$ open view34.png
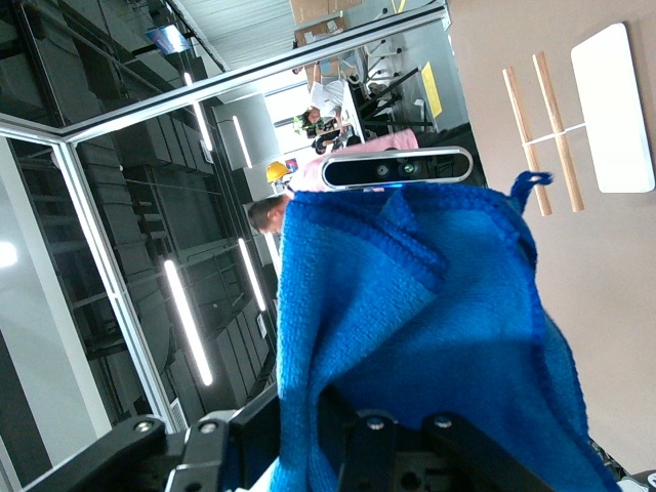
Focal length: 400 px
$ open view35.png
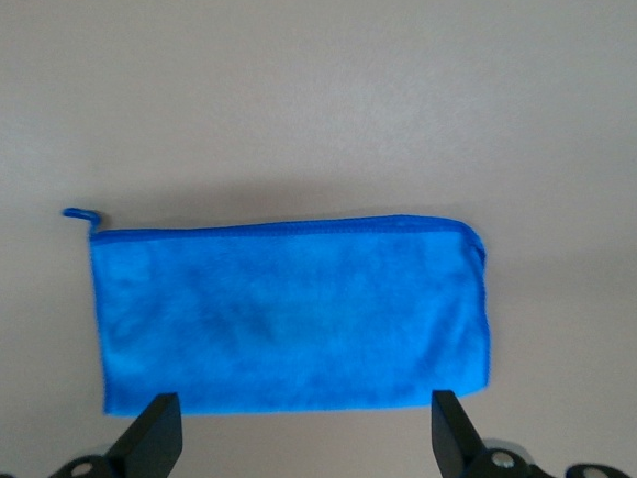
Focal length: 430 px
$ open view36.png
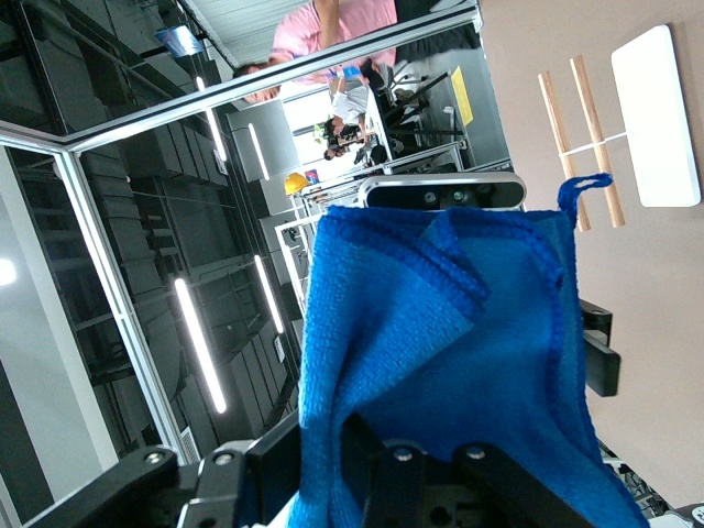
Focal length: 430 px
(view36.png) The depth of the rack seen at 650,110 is 23.5 inches.
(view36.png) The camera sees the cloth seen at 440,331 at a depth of 4.8 inches.
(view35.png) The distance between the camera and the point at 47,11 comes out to 11.2 inches.
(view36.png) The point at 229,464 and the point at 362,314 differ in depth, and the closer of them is the point at 229,464.
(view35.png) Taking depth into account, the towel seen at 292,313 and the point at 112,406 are 6.1 inches apart.
